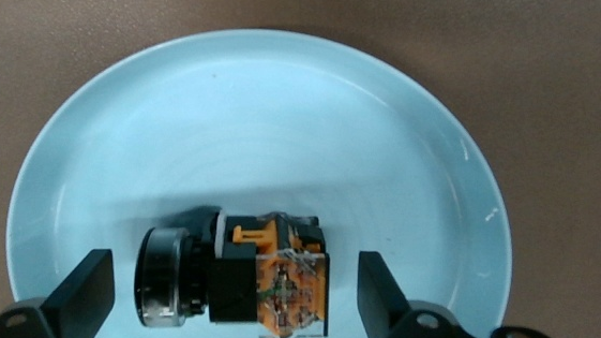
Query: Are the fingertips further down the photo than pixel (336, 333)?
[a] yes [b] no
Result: b
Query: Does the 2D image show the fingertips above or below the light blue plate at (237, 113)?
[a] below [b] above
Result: a
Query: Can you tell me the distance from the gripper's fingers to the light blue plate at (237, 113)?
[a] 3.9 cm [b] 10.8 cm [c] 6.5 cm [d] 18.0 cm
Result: c
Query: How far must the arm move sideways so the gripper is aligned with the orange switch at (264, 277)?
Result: 1.1 cm right
